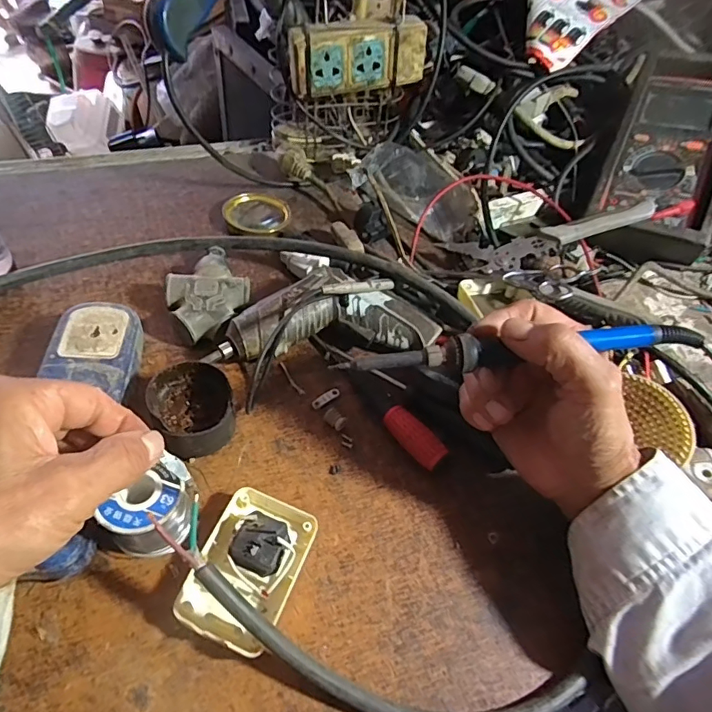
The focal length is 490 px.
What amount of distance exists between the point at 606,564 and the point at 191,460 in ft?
0.891

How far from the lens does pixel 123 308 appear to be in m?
0.376

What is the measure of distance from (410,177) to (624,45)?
1.093ft

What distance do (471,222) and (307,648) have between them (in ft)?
1.397

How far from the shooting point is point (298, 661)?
0.836 feet

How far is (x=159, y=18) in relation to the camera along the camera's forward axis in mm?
394

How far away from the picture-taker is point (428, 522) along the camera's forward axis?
0.338 m

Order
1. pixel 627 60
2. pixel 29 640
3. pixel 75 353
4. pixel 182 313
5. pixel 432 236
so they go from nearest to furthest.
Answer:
pixel 29 640
pixel 75 353
pixel 182 313
pixel 432 236
pixel 627 60

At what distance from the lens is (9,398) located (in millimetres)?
197

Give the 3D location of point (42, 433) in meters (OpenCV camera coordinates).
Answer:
(-0.137, 0.034, 0.203)

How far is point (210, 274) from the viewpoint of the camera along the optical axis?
41.3 cm

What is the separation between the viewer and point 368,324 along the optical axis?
0.407 meters

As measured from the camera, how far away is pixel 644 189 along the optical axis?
20.16 inches

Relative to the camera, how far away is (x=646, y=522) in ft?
0.885

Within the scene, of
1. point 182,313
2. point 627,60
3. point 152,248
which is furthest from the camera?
point 627,60

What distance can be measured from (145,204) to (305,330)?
252 millimetres

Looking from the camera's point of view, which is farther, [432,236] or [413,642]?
[432,236]

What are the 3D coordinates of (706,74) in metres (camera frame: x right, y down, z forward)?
(0.377, -0.302, 0.573)

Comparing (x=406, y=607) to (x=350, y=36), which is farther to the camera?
(x=350, y=36)

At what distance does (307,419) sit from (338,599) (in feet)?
0.439

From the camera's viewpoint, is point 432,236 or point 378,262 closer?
point 378,262

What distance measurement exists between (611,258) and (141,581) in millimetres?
516

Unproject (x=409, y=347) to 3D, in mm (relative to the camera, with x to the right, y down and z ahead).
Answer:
(43, -6, 408)
